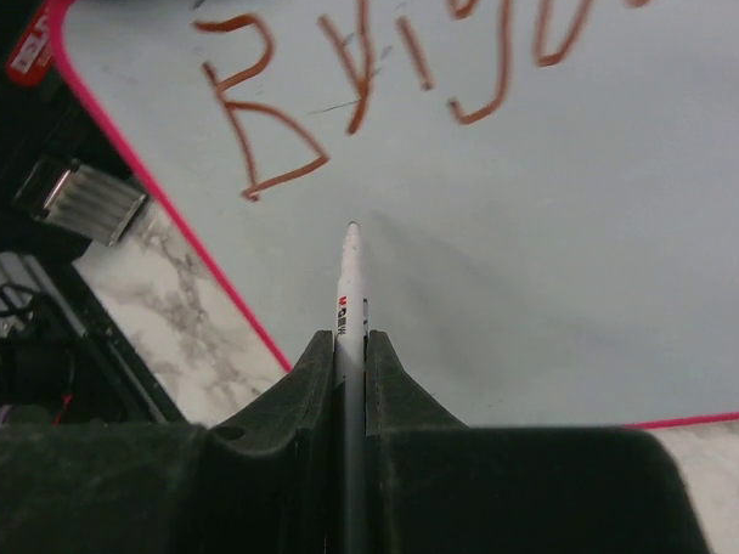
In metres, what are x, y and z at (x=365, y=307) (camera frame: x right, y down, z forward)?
(-0.001, 0.010, 0.152)

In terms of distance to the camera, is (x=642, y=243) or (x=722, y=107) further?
(x=642, y=243)

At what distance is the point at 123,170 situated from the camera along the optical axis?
493 mm

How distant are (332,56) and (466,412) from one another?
209mm

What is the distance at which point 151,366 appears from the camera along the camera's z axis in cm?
44.7

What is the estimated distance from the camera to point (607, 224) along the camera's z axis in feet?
0.644

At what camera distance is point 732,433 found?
265mm

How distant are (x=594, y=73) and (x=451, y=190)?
0.214 ft

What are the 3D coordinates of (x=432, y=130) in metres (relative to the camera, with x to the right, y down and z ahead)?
(0.024, -0.056, 0.183)

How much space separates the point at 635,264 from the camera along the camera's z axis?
0.677 ft

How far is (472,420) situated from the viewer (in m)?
0.289

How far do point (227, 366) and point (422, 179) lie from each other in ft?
0.941

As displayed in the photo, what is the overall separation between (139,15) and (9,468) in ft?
0.619

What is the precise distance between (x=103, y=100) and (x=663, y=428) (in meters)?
0.331

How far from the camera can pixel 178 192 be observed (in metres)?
0.216

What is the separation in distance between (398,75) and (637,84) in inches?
3.27

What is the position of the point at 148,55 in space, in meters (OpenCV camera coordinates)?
(-0.085, -0.085, 0.183)

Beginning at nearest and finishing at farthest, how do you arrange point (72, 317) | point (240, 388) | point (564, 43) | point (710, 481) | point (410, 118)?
point (564, 43)
point (410, 118)
point (710, 481)
point (240, 388)
point (72, 317)

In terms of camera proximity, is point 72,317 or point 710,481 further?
point 72,317

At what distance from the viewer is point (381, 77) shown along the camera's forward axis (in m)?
0.174

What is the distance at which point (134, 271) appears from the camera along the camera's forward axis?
0.481 meters

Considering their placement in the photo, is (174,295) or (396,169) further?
(174,295)

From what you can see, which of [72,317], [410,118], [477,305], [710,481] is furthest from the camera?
[72,317]
